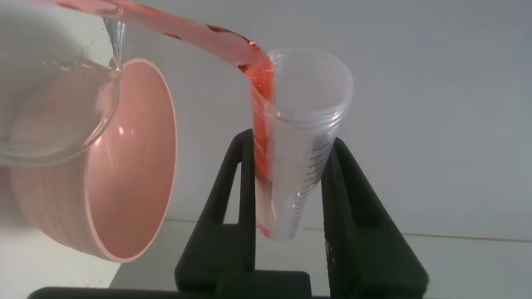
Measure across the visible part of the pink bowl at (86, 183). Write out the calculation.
True size ≈ 13.9 cm
Opposite edges: (49, 236), (175, 120)
Apparent size = √((175 - 49)² + (236 - 120)²) = 171 px
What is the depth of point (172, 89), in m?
0.30
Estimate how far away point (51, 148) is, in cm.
13.9
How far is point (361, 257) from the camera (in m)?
0.07
